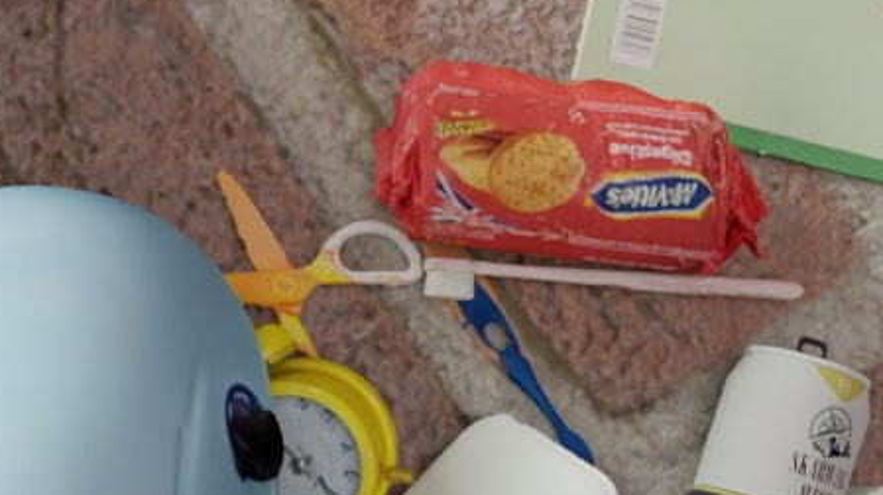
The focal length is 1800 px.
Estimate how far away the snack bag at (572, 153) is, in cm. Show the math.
Endpoints: (376, 143), (764, 198)
Physical size ≈ 17.4 cm
Size in pixels = √((764 - 376)² + (198 - 143)²) = 392 px
Distance = focal length · physical size / size in pixels = 1800 · 17.4 / 392 = 79.9 cm
